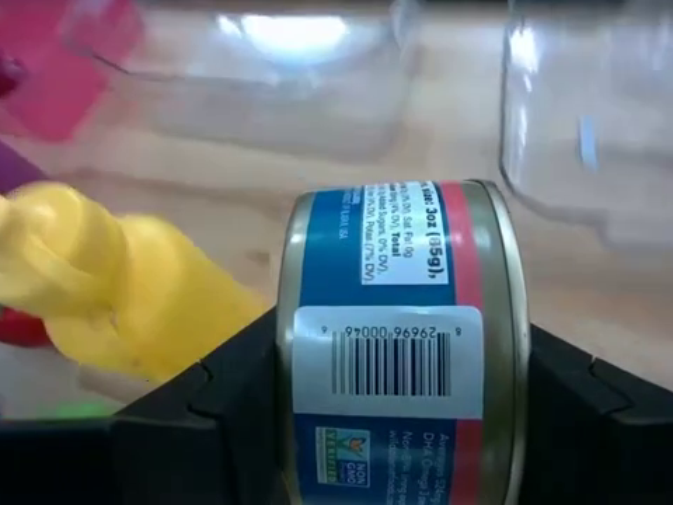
- What is the true 3D distance from the point at x=304, y=452 to the point at x=447, y=401? A rough figure will do.
- 3 centimeters
- What is the true 3D distance from the point at x=189, y=65 to the point at x=246, y=410?
A. 46 centimeters
B. 26 centimeters
- A
- What is the true 3D distance from the point at x=429, y=380 to the point at x=365, y=469?
A. 2 centimeters
B. 4 centimeters
- A
- Camera distance of the point at x=289, y=413?
A. 5 centimeters
B. 8 centimeters
C. 13 centimeters
D. 4 centimeters
- B
- camera to the point at x=189, y=65 distance pls
A. 30 centimeters
B. 46 centimeters
- B
- I want to know how far the point at x=365, y=469 is from the camera.
A. 8 centimeters
B. 17 centimeters
C. 12 centimeters
D. 6 centimeters
- A
